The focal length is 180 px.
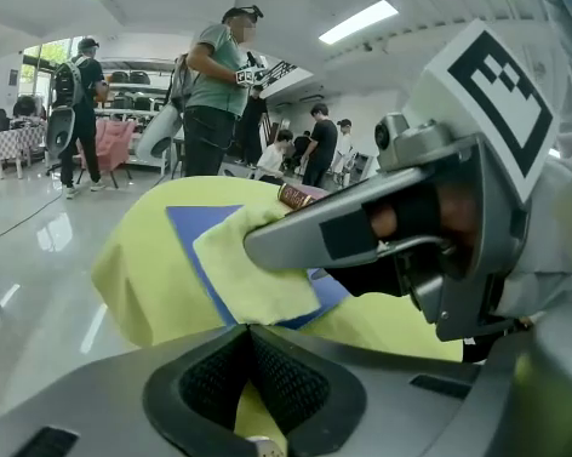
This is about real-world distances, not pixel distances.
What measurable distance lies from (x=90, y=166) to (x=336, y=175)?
12.970ft

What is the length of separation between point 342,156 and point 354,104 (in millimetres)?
1998

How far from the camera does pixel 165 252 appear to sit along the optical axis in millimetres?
148

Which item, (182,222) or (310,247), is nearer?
(310,247)

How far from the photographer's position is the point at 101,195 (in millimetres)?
1442

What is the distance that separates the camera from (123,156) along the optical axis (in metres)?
1.83

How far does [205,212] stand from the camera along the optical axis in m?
0.24

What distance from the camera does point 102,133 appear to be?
1.66m

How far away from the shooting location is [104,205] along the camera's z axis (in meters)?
1.33

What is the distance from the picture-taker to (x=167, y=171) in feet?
9.44

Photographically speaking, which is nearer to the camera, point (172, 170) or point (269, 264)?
point (269, 264)

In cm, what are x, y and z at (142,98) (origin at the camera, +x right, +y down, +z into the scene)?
(-225.0, -224.5, 210.6)

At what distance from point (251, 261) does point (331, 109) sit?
5942 mm

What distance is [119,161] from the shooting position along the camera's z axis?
175.4cm

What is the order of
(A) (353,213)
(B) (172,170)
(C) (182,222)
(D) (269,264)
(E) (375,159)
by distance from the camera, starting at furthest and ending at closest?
(E) (375,159), (B) (172,170), (C) (182,222), (D) (269,264), (A) (353,213)

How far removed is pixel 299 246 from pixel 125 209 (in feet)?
6.92

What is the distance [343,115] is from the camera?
4522 millimetres

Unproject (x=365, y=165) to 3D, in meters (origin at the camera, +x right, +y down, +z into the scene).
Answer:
(1.838, -1.426, 4.101)

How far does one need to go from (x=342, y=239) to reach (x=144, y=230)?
19.2 centimetres

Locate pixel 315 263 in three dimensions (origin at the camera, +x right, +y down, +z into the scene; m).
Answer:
(0.017, 0.019, 0.102)

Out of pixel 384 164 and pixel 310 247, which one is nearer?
pixel 310 247

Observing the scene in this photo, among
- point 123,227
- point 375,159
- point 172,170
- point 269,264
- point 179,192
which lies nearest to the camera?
point 269,264

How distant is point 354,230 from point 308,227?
0.02 m
